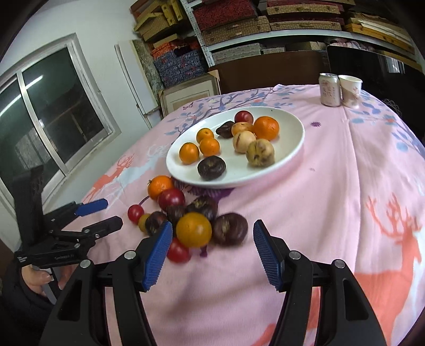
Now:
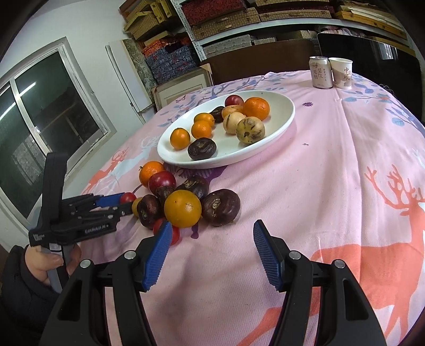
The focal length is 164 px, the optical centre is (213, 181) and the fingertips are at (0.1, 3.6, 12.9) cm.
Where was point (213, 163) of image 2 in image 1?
[223, 185]
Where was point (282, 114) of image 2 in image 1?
[292, 137]
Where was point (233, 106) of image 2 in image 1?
[243, 124]
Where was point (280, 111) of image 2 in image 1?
[289, 134]
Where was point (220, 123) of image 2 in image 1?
[229, 139]
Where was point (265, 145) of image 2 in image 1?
[274, 171]
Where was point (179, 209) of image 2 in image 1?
[191, 231]
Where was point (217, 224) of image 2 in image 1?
[226, 246]
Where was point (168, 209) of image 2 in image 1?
[180, 231]
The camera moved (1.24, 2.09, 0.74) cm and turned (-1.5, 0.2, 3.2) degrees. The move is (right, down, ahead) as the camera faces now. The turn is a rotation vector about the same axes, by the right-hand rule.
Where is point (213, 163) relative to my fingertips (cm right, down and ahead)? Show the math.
Same point in image 1: (223, 185)
Lens distortion: small
With the camera's turn undone = (223, 185) rotated by (1.5, -0.2, -3.2) degrees = (223, 180)
Parallax in y = 180 - 163 = 17 px
Pixels from centre = 180 - 181 = -1 px
Depth = (focal length · move down - pixels from centre · move ahead) / parallax = (164 · 2.09 - (-1) · 0.74) / 17 = (342.76 - (-0.74)) / 17 = 343.5 / 17 = 20.2 cm
Right of the camera = (x - centre x) · depth / focal length = (213 - 213) · 20.2 / 164 = 0.0 cm
Down from the camera = (y - centre y) · depth / focal length = (163 - 181) · 20.2 / 164 = -2.2 cm
From the fingertips = (right, down, depth) - fingertips = (0.0, -2.2, 20.2) - (0.1, 3.6, 12.9) = (-0.1, -5.8, 7.3) cm
If I closed now, would that point be between the fingertips? no
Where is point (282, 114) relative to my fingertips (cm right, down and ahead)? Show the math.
Same point in image 1: (292, 137)
Lens distortion: too large to triangulate
Depth by eye ≈ 24.1 cm
Right of the camera ≈ 11.6 cm
Down from the camera ≈ -11.2 cm
From the fingertips = (right, down, depth) - fingertips = (11.6, -11.2, 24.1) - (0.1, 3.6, 12.9) = (11.5, -14.8, 11.2) cm
If I closed now, would that point be between the fingertips? no
